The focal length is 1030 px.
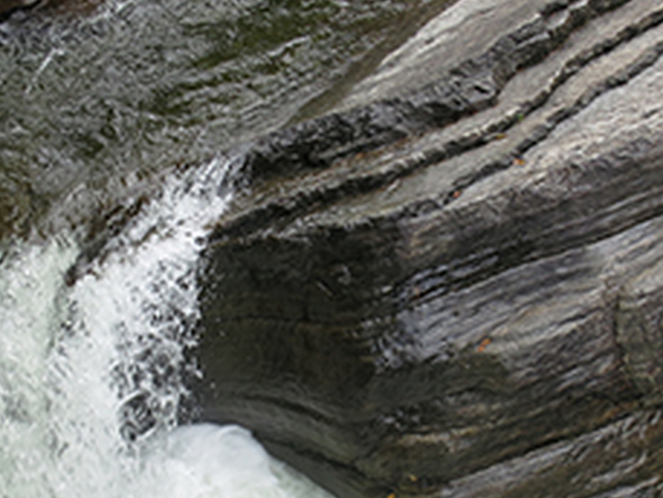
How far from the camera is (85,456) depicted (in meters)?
4.97

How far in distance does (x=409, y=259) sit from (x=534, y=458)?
1.10 metres

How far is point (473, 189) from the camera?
173 inches

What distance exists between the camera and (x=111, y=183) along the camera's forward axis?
5.54 m

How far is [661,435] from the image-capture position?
15.0 feet

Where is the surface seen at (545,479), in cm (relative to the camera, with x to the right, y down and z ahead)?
(97, 104, 455)

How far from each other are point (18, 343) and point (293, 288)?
1.43 meters

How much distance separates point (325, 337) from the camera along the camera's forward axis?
4590mm

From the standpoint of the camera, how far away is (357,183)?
459 cm

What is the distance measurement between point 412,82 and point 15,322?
2249 millimetres

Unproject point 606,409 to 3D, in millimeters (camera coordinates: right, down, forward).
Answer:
(1233, 720, 4507)

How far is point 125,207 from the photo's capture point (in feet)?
17.6

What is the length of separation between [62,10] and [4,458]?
3.39m

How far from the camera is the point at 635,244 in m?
4.45

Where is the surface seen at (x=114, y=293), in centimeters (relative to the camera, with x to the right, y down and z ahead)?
(-105, 23, 501)

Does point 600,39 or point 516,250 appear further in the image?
point 600,39

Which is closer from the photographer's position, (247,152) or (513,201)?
(513,201)

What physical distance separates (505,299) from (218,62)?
9.25 feet

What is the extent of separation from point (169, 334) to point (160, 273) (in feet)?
0.99

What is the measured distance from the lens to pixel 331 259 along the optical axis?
4453 millimetres
